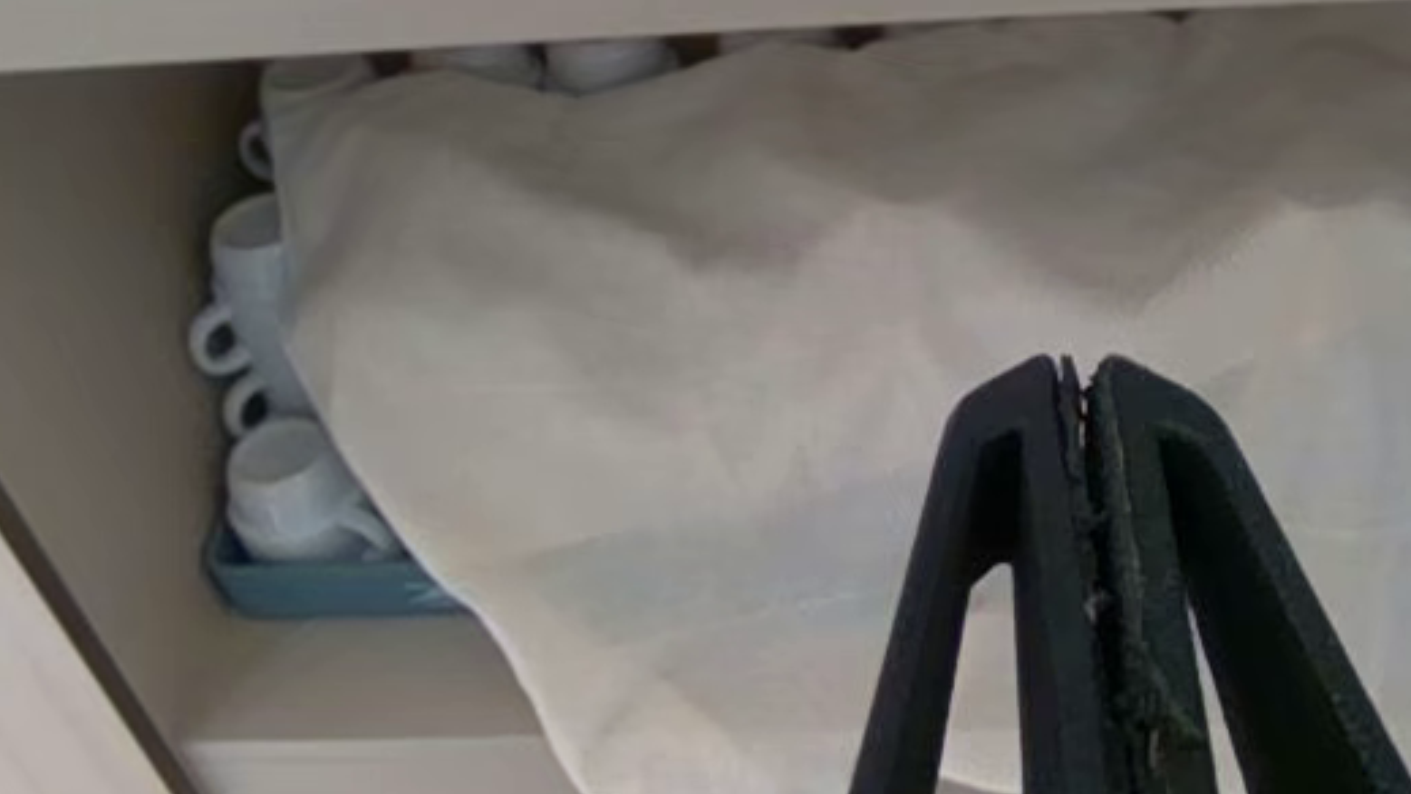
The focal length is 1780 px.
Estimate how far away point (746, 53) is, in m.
0.892
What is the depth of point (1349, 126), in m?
0.821
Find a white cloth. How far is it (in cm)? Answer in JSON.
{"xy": [667, 289], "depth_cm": 85.0}
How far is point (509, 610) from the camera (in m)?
0.866
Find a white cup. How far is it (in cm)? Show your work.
Location: (305, 515)
Endpoints: (304, 421), (313, 559)
Span in the image = √((313 − 304)² + (559 − 421)²) = 138 px
Physical span ≈ 7.3 cm
Depth = focal length × physical span / span in the image = 1780 × 7.3 / 138 = 94.2 cm
